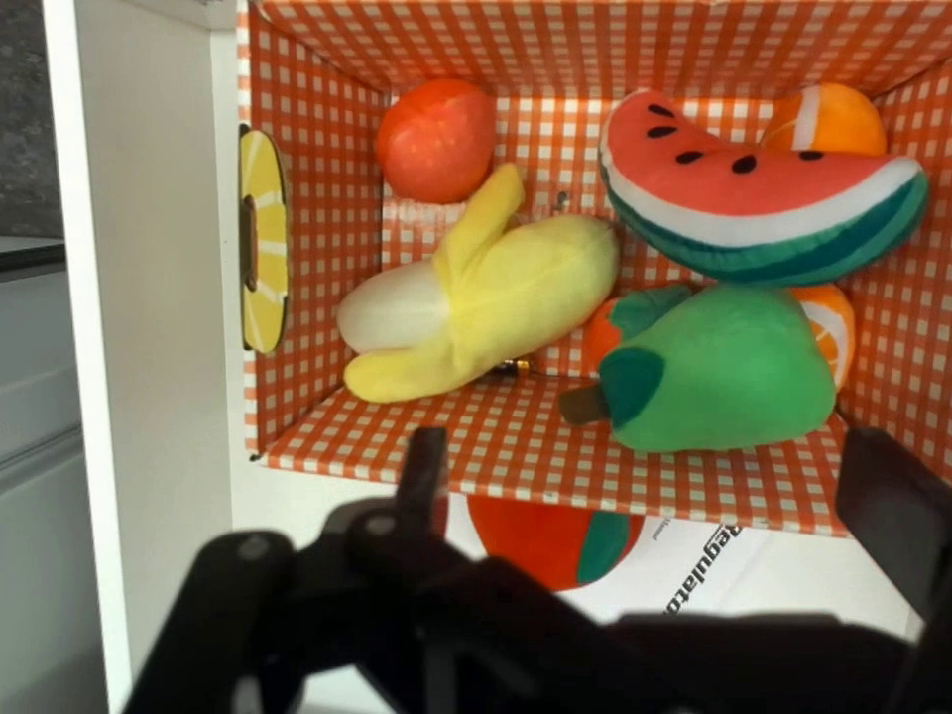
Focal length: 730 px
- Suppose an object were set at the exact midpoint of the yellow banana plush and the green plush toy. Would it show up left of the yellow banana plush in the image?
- No
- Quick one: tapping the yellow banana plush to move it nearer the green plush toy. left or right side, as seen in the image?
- Left
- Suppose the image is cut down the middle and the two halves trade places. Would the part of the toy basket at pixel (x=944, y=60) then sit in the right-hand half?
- No
